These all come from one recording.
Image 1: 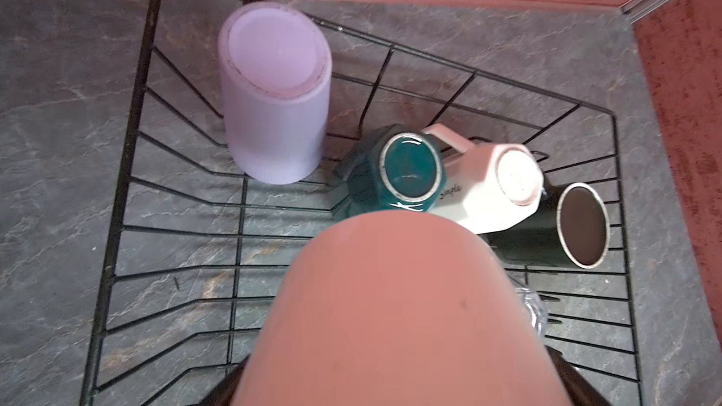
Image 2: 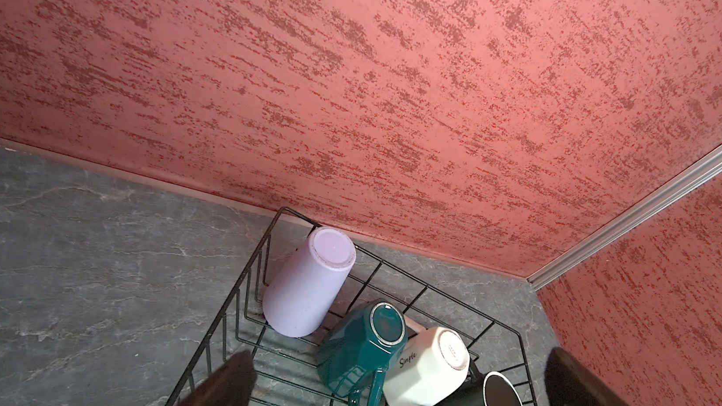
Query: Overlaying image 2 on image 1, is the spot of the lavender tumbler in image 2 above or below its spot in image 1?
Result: Below.
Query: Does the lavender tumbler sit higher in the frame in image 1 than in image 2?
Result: Yes.
